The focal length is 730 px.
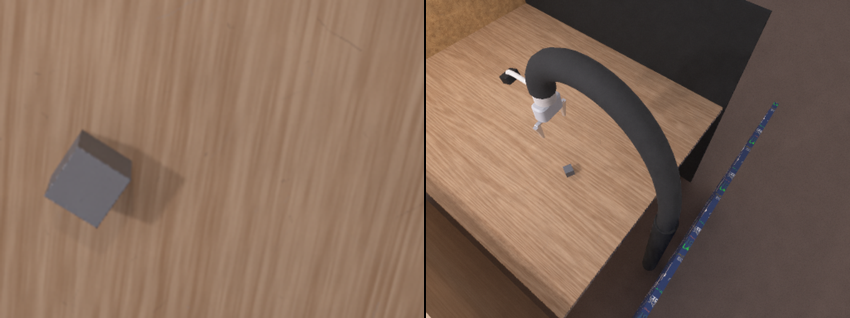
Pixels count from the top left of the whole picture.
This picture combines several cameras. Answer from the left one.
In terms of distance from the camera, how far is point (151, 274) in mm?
438

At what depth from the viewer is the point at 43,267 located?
0.43 m

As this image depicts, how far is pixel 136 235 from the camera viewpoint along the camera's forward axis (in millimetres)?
429

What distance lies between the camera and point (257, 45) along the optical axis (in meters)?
0.40

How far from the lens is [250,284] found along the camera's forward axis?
17.55 inches

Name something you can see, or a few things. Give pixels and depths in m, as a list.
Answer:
- block [89,179]: 0.381 m

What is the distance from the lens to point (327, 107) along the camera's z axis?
0.42 metres

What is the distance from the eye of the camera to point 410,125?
1.391ft
